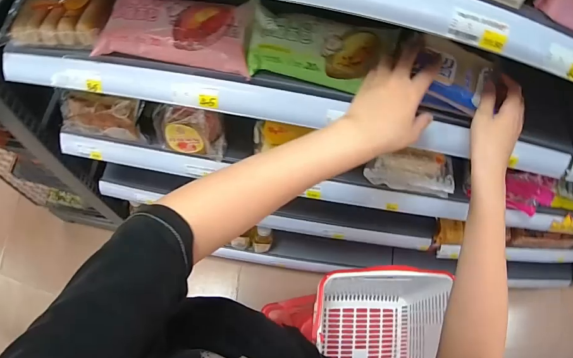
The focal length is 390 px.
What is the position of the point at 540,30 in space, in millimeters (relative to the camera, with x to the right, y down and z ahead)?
(245, -136, 294)

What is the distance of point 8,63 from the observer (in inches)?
17.58

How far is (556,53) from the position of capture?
0.301 meters

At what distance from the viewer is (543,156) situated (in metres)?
0.490

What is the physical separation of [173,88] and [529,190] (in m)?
0.635

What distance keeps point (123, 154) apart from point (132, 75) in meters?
0.277

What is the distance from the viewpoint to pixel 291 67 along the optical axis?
0.437m

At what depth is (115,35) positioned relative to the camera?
0.419 meters

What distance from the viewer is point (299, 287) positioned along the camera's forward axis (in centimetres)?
140.0

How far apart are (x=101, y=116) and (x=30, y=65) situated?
0.668 feet

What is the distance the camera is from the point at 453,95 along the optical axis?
414mm

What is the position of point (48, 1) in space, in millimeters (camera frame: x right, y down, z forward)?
(-338, -245, 434)

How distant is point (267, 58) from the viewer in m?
0.441

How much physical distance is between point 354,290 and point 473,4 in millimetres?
754

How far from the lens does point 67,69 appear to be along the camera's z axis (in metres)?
0.452

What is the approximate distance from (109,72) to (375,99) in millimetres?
334

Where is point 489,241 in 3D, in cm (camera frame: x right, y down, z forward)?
(21.1, 6.9, 36.4)
